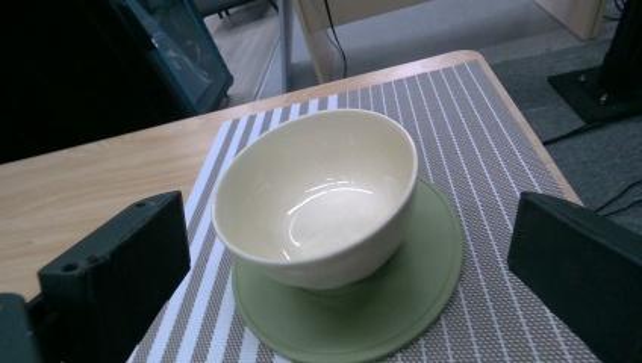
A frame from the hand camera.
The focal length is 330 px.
depth from camera for point (81,126) Answer: Maybe 1.34 m.
How far is it from point (250,71) over to point (427,55)? Answer: Approximately 1.13 m.
What's the spatial distance between point (81,126) and point (209,21)? Answer: ~2.39 m
